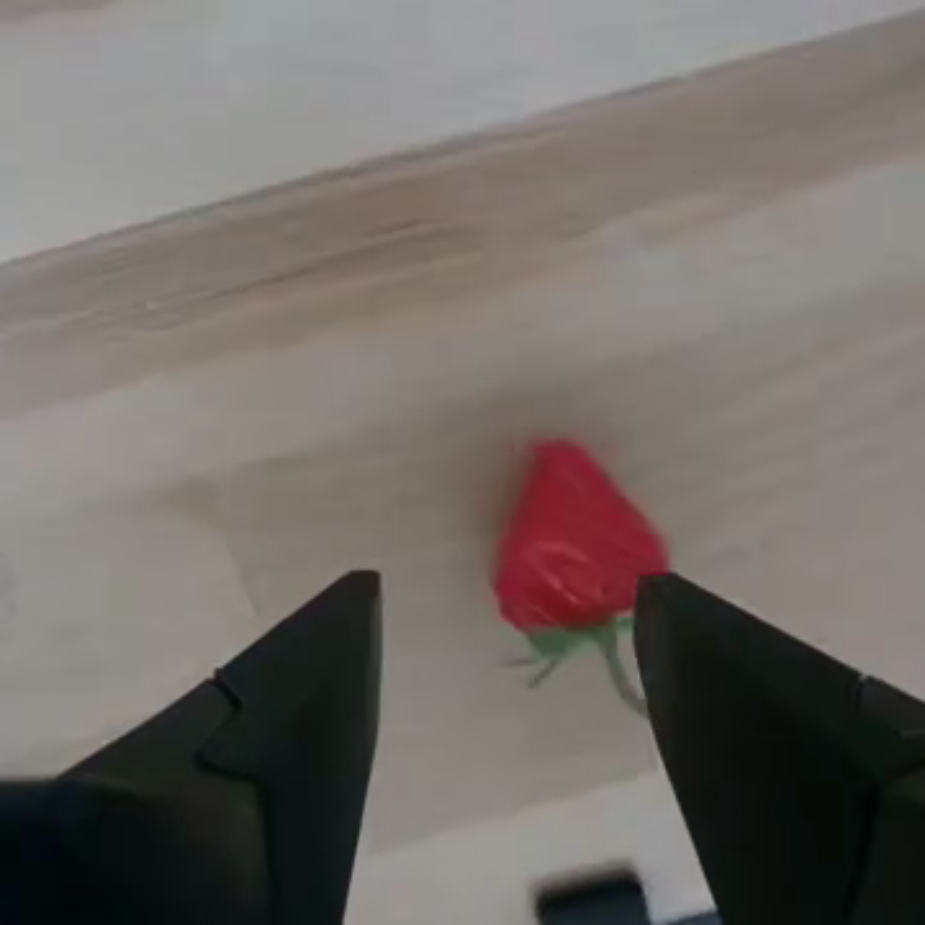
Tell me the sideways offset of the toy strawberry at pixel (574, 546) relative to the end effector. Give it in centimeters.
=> About 1.5 cm right.
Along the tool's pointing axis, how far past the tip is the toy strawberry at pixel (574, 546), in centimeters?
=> Roughly 4.3 cm.
